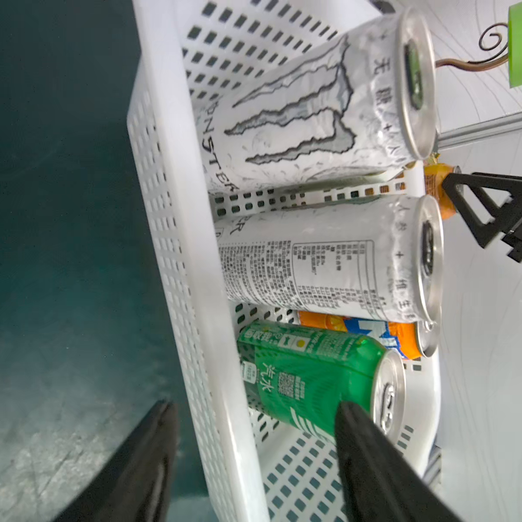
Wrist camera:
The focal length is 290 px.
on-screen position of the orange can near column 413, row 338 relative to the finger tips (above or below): above
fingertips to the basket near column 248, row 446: 1.9cm
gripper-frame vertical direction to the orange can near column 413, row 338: down
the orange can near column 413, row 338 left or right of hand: right
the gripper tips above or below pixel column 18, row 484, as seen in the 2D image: above
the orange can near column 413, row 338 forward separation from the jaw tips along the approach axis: 10.2cm
